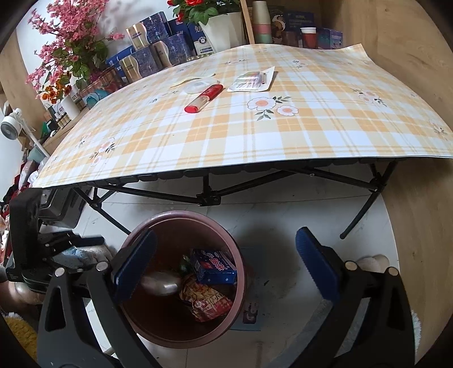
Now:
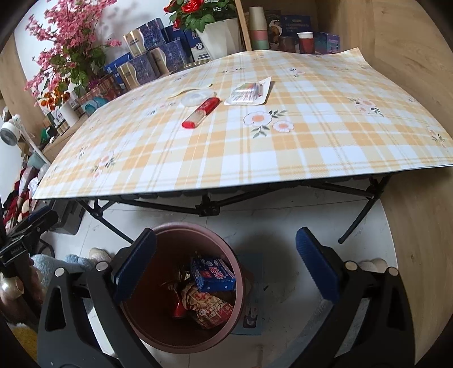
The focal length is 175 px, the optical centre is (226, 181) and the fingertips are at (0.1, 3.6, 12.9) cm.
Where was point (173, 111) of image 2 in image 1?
[176, 98]
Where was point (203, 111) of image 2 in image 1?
[206, 97]
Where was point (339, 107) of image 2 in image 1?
[342, 96]
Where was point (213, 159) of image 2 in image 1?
[216, 140]
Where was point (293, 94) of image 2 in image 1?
[297, 83]
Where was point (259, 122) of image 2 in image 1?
[263, 107]
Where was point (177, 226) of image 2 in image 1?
[177, 215]
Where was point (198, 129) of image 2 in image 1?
[201, 114]
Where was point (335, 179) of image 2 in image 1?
[341, 160]
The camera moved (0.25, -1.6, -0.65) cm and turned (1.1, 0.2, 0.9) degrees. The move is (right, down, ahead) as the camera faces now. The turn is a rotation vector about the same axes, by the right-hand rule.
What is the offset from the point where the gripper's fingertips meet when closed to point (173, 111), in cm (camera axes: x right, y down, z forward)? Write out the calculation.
Match in image 1: (176, 98)
Lens distortion: too large to triangulate
Depth ≈ 30.2 cm
Right of the camera ≈ -10.1 cm
Down from the camera ≈ -13.3 cm
From the fingertips = (right, down, depth) − fingertips = (-10.1, -13.3, 30.2) − (0.1, 3.6, 12.9) = (-10.2, -16.9, 17.3) cm
Between the fingers? no
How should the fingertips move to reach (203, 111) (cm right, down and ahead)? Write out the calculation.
Match in image 1: (206, 97)
Lens distortion: too large to triangulate
Depth ≈ 25.4 cm
Right of the camera ≈ -3.6 cm
Down from the camera ≈ -10.8 cm
From the fingertips = (right, down, depth) − fingertips = (-3.6, -10.8, 25.4) − (0.1, 3.6, 12.9) = (-3.7, -14.4, 12.5) cm
Between the fingers? no
